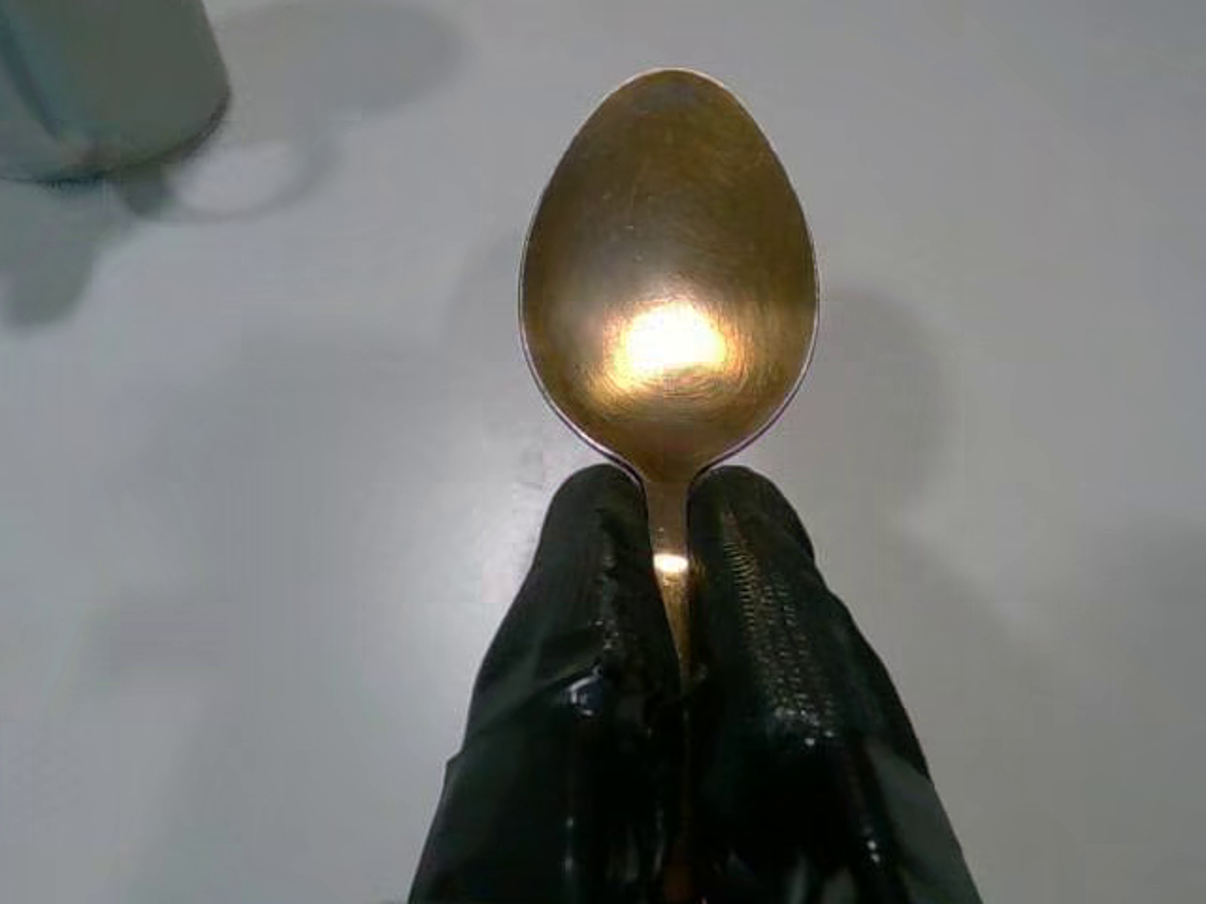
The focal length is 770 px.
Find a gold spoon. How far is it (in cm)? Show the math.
Location: (669, 272)
Edge pixels: (518, 311), (780, 412)
Size in pixels = sqrt((780 - 518)^2 + (412 - 311)^2) = 281 px
Real size: about 4.2 cm
Depth = focal length * real size / size in pixels = 770 * 4.2 / 281 = 11.5 cm
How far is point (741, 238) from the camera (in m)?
0.12
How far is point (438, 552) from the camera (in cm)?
14.6
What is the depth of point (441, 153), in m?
0.22
